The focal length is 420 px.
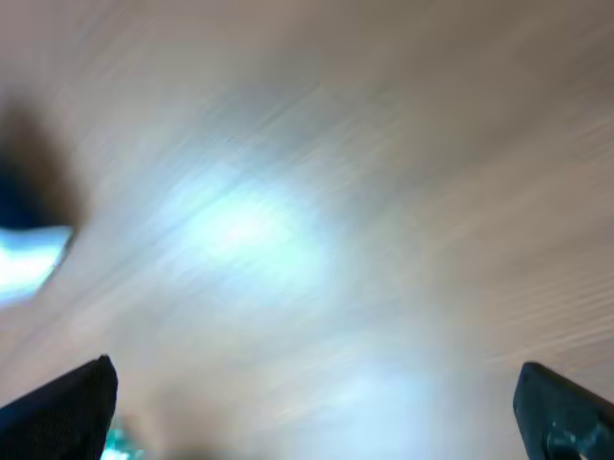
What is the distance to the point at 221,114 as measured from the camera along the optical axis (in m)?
0.239

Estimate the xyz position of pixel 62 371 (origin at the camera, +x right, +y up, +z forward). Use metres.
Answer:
(-0.251, -0.145, 0.428)

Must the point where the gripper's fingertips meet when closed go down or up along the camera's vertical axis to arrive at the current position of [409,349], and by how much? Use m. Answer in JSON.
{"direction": "down", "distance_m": 0.034}

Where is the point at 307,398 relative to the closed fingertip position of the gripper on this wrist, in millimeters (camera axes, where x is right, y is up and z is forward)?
(-1, -81, 191)

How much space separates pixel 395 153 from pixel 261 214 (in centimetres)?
9.0

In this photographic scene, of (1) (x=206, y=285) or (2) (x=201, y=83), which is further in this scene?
(1) (x=206, y=285)

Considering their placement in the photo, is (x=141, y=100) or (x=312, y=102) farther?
(x=141, y=100)

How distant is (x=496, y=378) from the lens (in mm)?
218

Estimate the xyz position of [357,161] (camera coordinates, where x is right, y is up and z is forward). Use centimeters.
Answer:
(2.6, 3.5, 21.3)

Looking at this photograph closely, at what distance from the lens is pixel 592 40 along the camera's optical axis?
0.154 metres

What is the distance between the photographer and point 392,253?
0.221 metres

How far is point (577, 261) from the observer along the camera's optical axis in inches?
7.16

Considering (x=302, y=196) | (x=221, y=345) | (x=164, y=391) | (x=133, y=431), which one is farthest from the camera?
(x=133, y=431)

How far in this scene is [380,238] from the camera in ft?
0.725

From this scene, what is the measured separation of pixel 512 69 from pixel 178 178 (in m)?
0.199

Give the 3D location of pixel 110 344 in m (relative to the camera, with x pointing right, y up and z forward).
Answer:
(-0.175, -0.102, 0.372)

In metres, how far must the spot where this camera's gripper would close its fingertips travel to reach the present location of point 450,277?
0.137

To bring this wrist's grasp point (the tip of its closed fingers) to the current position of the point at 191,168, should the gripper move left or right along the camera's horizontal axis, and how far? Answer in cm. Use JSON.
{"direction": "left", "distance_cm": 7.5}

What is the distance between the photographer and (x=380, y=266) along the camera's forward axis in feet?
0.744

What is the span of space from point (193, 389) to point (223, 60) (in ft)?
0.831

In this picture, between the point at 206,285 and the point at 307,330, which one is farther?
the point at 206,285

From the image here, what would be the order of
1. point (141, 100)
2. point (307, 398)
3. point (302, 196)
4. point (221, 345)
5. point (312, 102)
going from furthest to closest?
point (221, 345) → point (307, 398) → point (141, 100) → point (302, 196) → point (312, 102)

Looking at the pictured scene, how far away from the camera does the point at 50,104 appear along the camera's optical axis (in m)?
0.300

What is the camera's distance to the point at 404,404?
9.84 inches

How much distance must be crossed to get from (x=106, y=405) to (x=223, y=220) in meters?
0.179

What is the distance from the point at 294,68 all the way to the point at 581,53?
126 mm

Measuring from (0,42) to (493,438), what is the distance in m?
0.419
